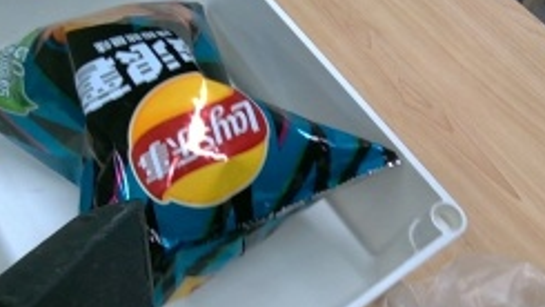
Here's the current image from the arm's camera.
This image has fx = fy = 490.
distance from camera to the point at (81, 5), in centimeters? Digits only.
36.4
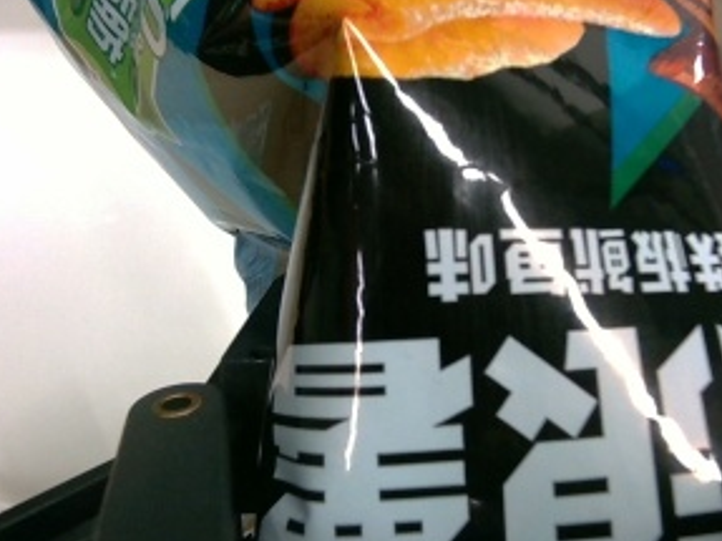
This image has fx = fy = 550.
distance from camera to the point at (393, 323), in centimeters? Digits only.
6.1
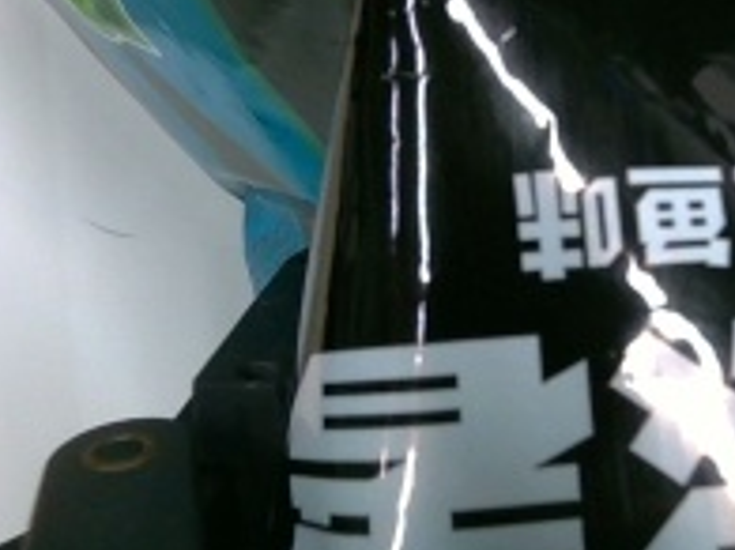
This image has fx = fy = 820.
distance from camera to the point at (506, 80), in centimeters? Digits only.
6.0
